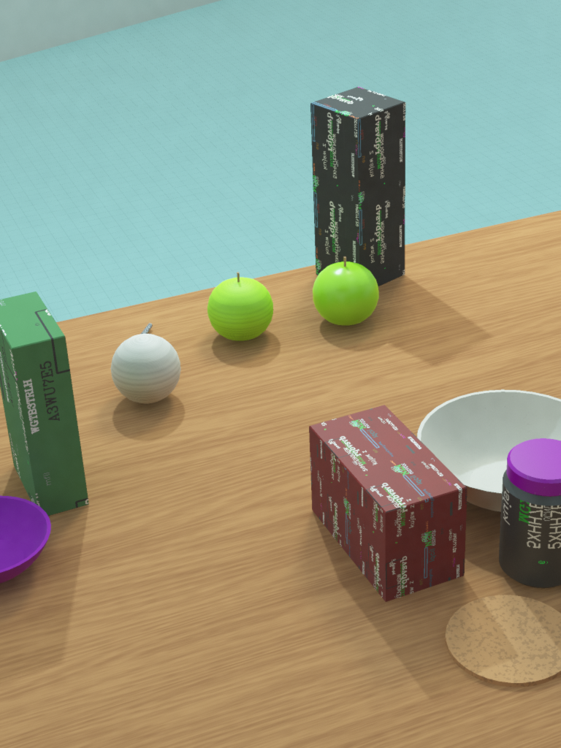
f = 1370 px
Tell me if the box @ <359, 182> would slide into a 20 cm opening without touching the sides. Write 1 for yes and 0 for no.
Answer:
1
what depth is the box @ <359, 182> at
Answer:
138.6 cm.
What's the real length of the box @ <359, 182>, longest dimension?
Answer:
18.2 cm.
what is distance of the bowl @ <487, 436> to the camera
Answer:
118.3 cm.
